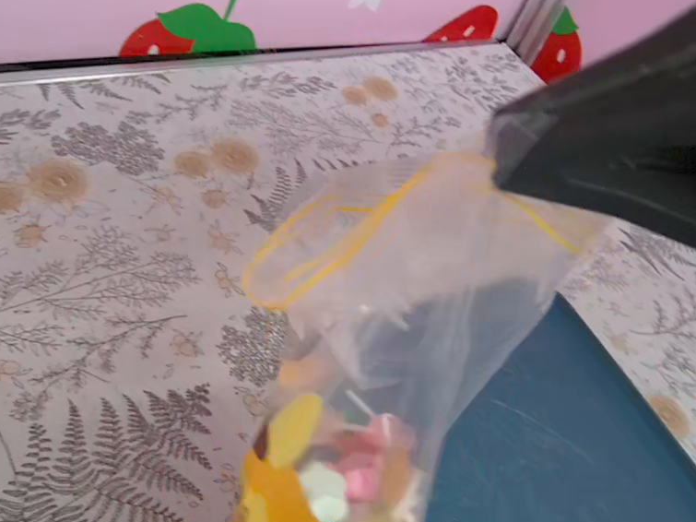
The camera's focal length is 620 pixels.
* **farthest of the surface at x=685, y=430 and the surface at x=218, y=65:** surface at x=218, y=65
* **the surface at x=51, y=233 / the surface at x=305, y=42 distance (centimeters):** 36
* **the surface at x=305, y=42 vs the surface at x=51, y=233 nearer:** surface at x=51, y=233
* **the surface at x=539, y=34 z distance from camera (centimeters):** 82
* **the surface at x=160, y=201 depth from viewpoint (centimeters):** 47
* **straight-line distance the surface at x=160, y=201 to the surface at x=685, y=430 (centimeters):** 44
* **the surface at x=539, y=34–the surface at x=683, y=92 distance (centimeters):** 78
